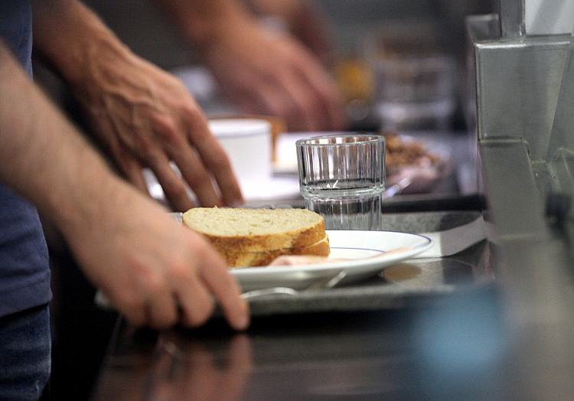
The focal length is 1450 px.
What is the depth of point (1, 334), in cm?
144.0
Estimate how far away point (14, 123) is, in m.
1.089
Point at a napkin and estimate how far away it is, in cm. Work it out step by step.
Pixel: (454, 239)
Endpoints: (415, 256), (484, 227)
Size in pixels = √((484 - 415)² + (256 - 227)²) = 75 px
Real size ≈ 6.9 cm
Depth = focal length × real size / size in pixels = 1450 × 6.9 / 75 = 133.4 cm
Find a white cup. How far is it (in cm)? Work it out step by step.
Pixel: (246, 146)
Endpoints: (226, 118), (268, 179)
Size in pixels = √((268 - 226)² + (179 - 118)²) = 74 px
Real size ≈ 9.6 cm
Depth = focal length × real size / size in pixels = 1450 × 9.6 / 74 = 188.1 cm
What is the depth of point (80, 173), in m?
1.088
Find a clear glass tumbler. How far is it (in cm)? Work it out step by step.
Pixel: (343, 178)
Endpoints: (327, 135), (362, 229)
Size in pixels = √((362 - 327)² + (229 - 135)²) = 100 px
Real size ≈ 9.4 cm
Depth = focal length × real size / size in pixels = 1450 × 9.4 / 100 = 136.3 cm
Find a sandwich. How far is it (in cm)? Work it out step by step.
Pixel: (259, 233)
Endpoints: (184, 223), (327, 238)
Size in pixels = √((327 - 184)² + (238 - 223)²) = 144 px
Real size ≈ 12.3 cm
Depth = focal length × real size / size in pixels = 1450 × 12.3 / 144 = 123.9 cm
